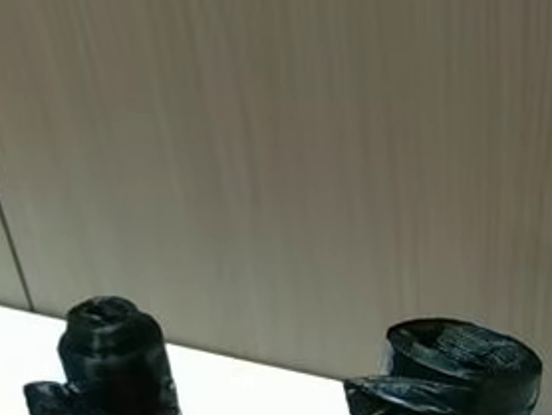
(1) Which would the camera see as farther away: point column 227, row 286 or point column 421, row 342?
Solution: point column 227, row 286
(2) Tell me the distance between the camera and point column 243, row 8.
Solution: 42.6 cm
(3) Going by depth from the camera, is point column 94, row 388 the nearer one relative to point column 229, row 145? Reply YES or NO.
Solution: YES
(4) How much distance lies between point column 245, row 292 and point column 243, row 8, point to point?
Solution: 18.0 cm
(5) What's the length of the vector from point column 245, row 203 to point column 94, row 388?
Solution: 22.6 cm
(6) What depth would a depth sensor at the camera report for point column 245, row 203?
Solution: 47.8 cm
